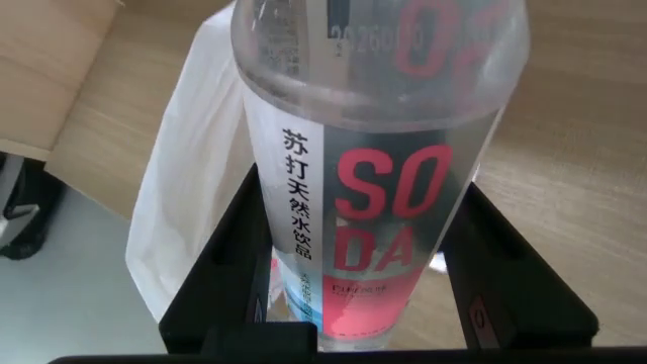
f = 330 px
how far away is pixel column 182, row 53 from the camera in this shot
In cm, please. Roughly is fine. 55cm
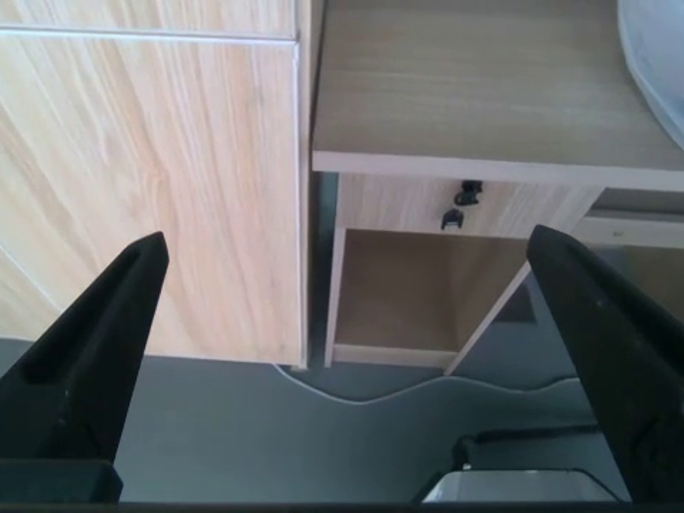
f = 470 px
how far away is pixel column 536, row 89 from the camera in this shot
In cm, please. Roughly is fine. 56cm
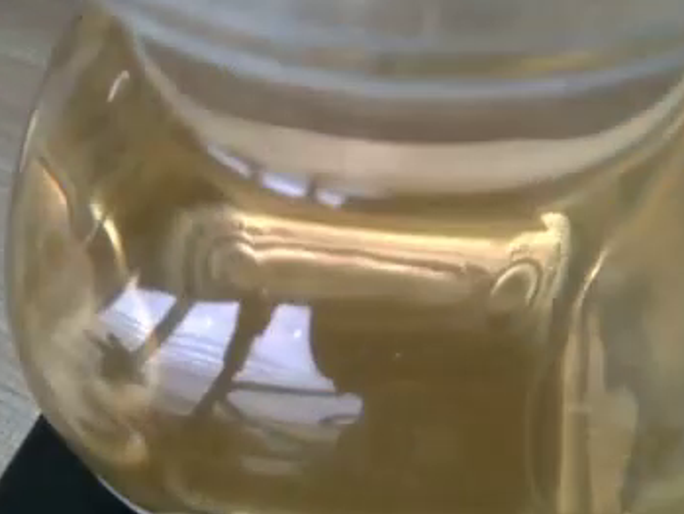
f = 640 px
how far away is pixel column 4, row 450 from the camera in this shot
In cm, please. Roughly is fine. 19cm
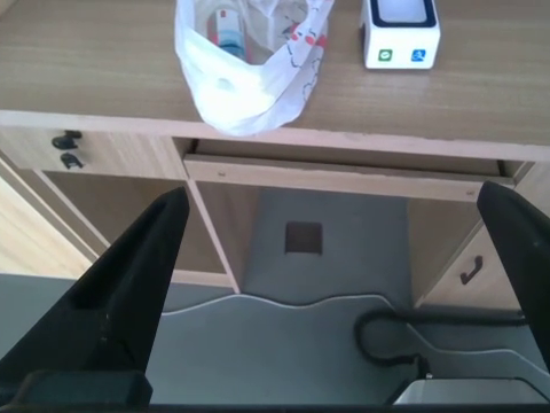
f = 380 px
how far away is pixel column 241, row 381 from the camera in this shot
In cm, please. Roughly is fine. 99cm
